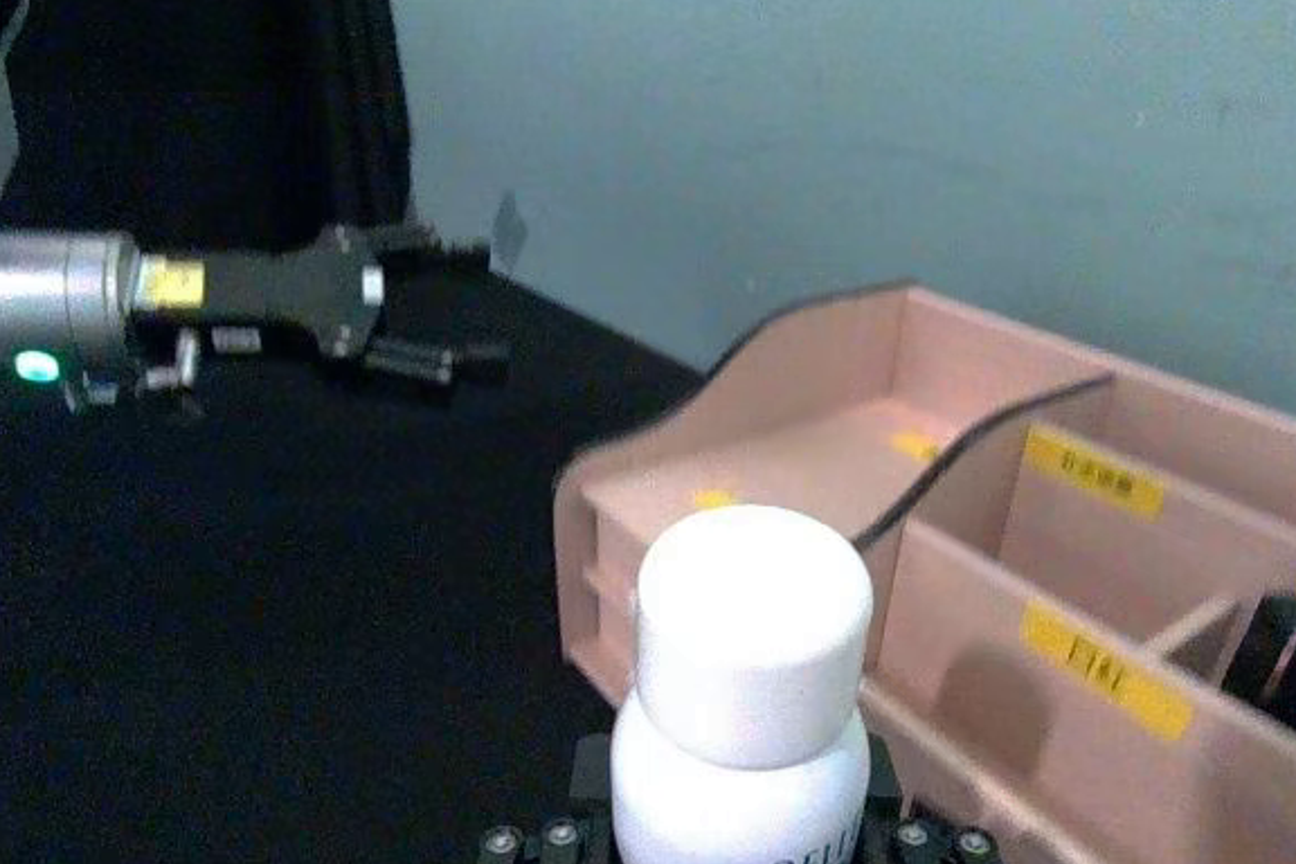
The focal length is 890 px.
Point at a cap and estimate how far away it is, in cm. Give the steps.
Position in the image: (752, 595)
Opposite edges: (754, 507), (754, 768)
Apparent size = 768 − 507 = 261 px
Physical size ≈ 3.7 cm
Depth = focal length × physical size / apparent size = 890 × 3.7 / 261 = 12.6 cm
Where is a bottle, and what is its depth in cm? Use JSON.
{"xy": [736, 748], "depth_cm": 12.0}
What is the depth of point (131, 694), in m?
0.35
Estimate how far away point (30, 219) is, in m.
0.80
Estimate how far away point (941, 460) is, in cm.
29.1
